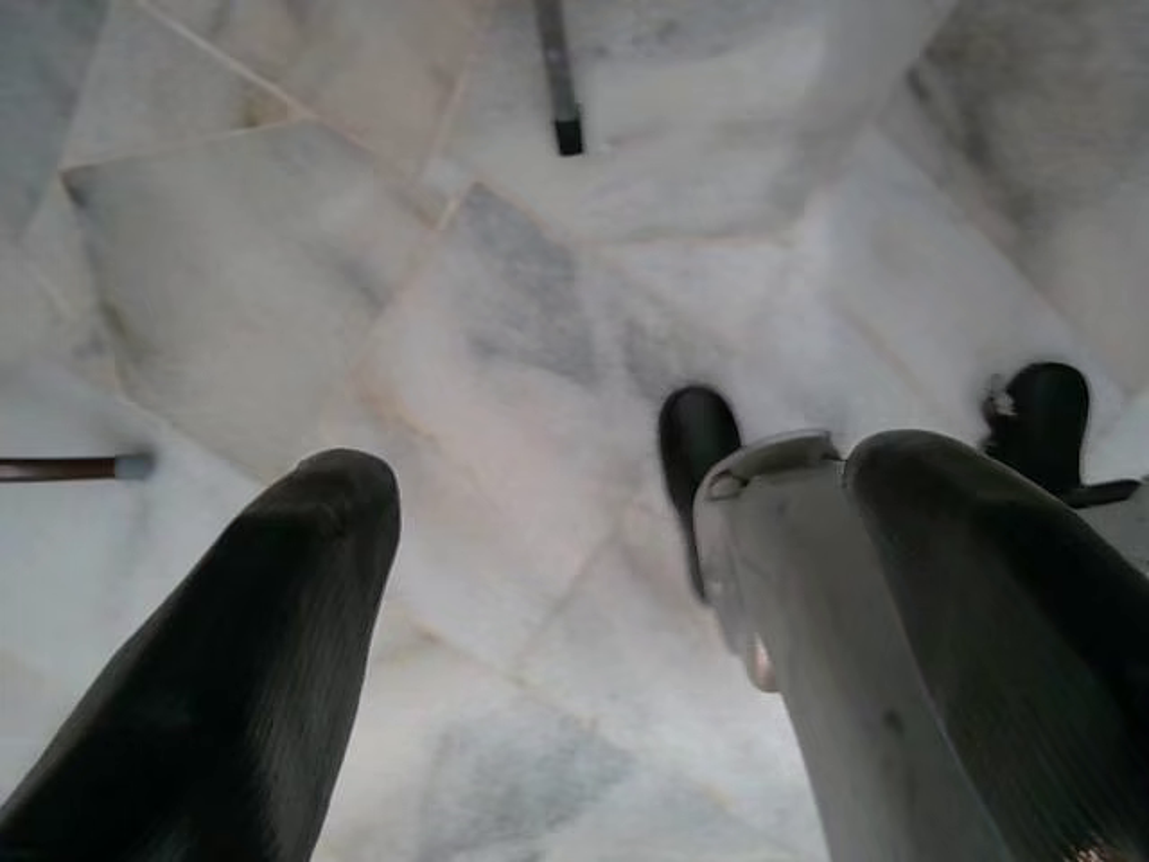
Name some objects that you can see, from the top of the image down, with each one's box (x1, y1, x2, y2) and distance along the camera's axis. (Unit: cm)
- black shoe: [984, 363, 1090, 496], 58.8 cm
- black shoe: [659, 386, 741, 603], 59.5 cm

